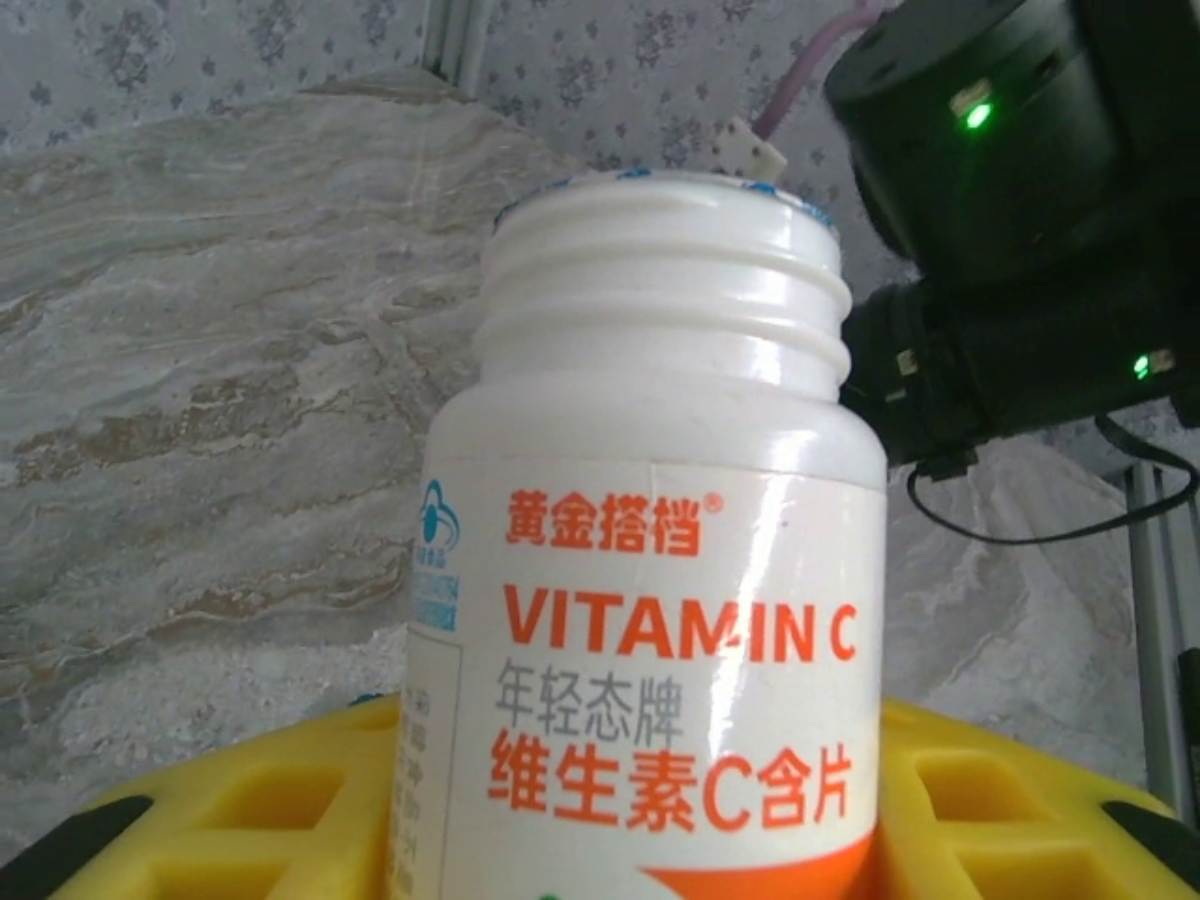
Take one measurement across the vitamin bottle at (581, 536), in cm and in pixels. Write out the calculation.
Real size ≈ 4.1 cm
Endpoints: (417, 530), (884, 548)
Size in pixels = √((884 - 417)² + (548 - 530)²) = 467 px
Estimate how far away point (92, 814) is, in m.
0.062
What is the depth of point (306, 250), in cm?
43.9
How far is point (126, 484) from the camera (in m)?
0.302
